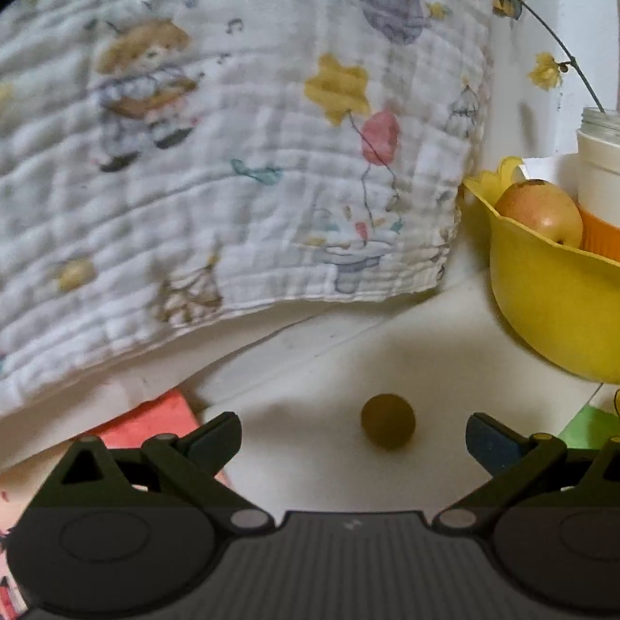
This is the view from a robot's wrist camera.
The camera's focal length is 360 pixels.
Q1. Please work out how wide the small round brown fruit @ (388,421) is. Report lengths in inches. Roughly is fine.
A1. Around 1 in

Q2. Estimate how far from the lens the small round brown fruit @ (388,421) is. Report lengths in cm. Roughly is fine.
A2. Around 18 cm

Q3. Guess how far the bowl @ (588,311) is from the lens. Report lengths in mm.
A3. Around 154 mm

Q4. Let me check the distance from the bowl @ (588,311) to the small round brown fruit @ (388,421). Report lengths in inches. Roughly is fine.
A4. Around 5 in

